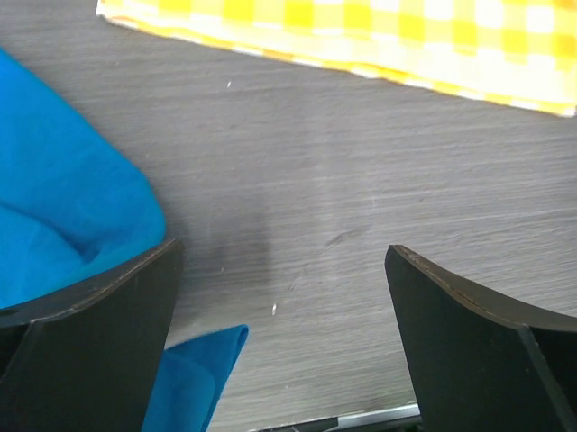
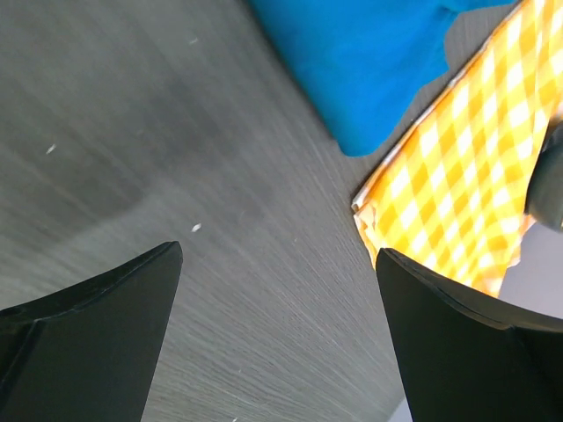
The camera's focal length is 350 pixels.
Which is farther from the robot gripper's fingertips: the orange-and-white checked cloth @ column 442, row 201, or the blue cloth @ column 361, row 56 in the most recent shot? the orange-and-white checked cloth
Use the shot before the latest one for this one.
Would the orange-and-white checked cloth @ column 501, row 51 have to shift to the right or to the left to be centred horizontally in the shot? left
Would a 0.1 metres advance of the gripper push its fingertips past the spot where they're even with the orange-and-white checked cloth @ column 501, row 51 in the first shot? no
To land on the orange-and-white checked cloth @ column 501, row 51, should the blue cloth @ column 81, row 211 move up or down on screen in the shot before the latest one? up
